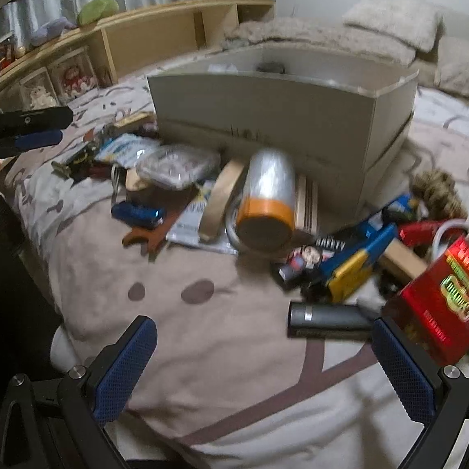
one word, left or right: which side of the white box at (338,112) is the plastic-wrapped roll at (266,214) on in the picture? left
Holding the camera still, in which sideways direction must the red box at (443,310) be moved to be centred in the image? left
Is the width of the plastic-wrapped roll at (266,214) smaller than 3 inches? Yes or no? yes
To drag the plastic-wrapped roll at (266,214) across to the white box at (338,112), does it go up or down in the image? up
To get to the white box at (338,112), what vertical direction in the photo does the red box at (443,310) need to move in? up
